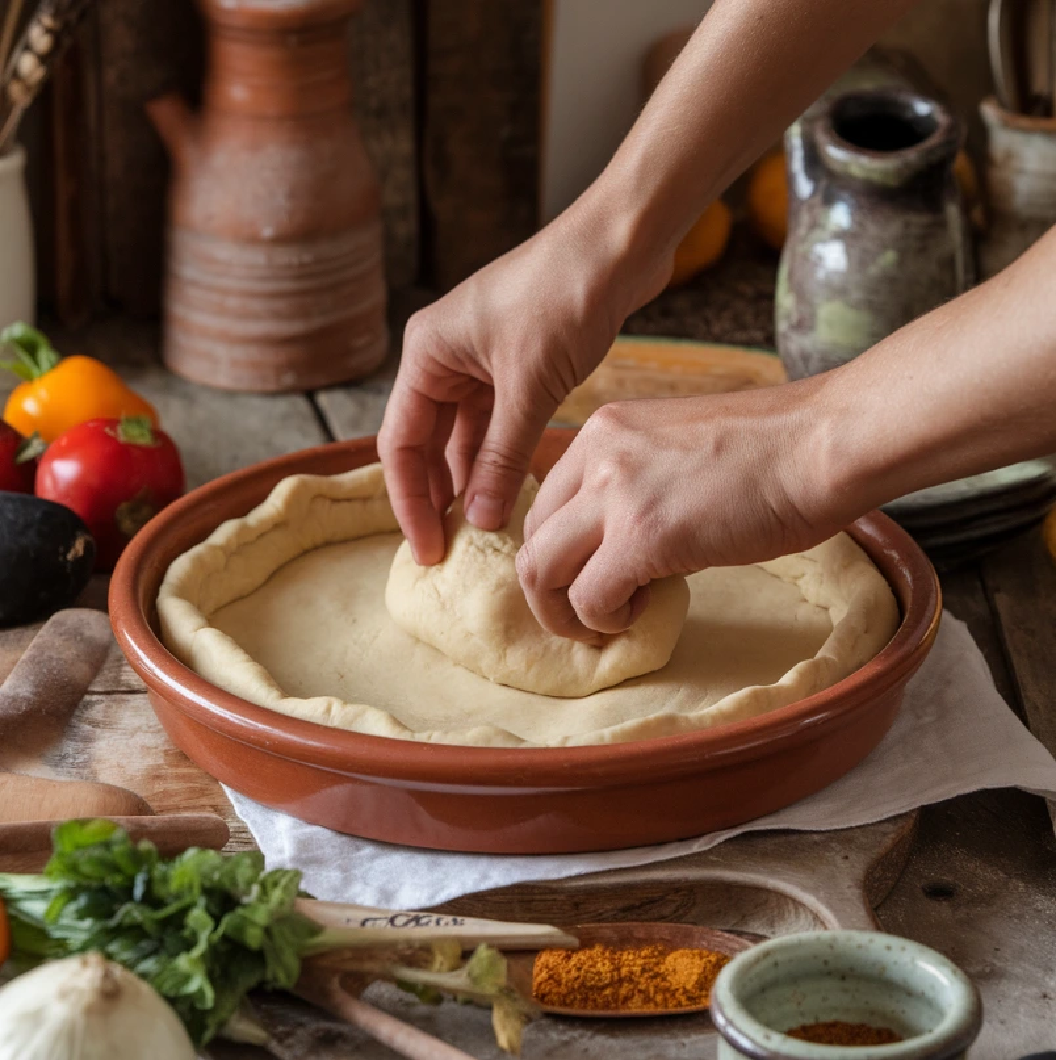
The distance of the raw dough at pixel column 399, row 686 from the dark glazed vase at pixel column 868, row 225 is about 38 centimetres.
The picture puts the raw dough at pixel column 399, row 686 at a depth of 88 centimetres.
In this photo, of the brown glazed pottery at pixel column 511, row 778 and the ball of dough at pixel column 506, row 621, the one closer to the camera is the brown glazed pottery.
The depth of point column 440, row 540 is 92 centimetres.
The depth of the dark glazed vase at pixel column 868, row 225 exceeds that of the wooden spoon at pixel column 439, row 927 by 38 centimetres.
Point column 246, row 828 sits 82 centimetres from the camera.
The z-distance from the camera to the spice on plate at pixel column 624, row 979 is 74 centimetres.
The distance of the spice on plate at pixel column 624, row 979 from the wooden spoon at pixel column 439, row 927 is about 7 centimetres.
